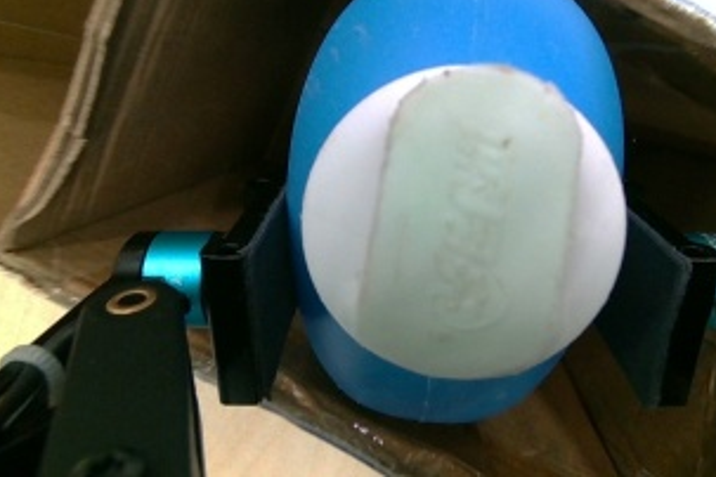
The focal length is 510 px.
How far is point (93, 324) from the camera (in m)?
0.06
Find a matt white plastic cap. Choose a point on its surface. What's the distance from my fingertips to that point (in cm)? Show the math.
Where the fingertips would meet: pixel (436, 227), depth ≈ 11.4 cm
Matt white plastic cap: pixel (464, 208), depth ≈ 6.4 cm
Ahead = object depth − fingertip depth = 6.4 − 11.4 = -5.0 cm
Right of the fingertips ≈ -0.1 cm
Down from the fingertips ≈ -0.6 cm
Total distance = √(ahead² + right² + down²) = √((-5.0)² + (-0.1)² + (-0.6)²) = 5.0 cm
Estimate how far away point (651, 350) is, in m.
0.08
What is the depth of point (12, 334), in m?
0.31
